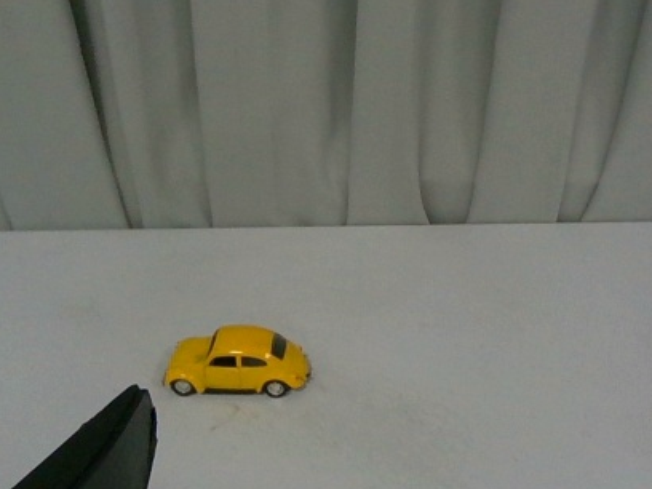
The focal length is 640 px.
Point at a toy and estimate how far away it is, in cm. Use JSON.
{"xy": [246, 358], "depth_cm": 43.1}
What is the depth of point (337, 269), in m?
0.634
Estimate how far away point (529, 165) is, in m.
0.589
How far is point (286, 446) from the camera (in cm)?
42.1
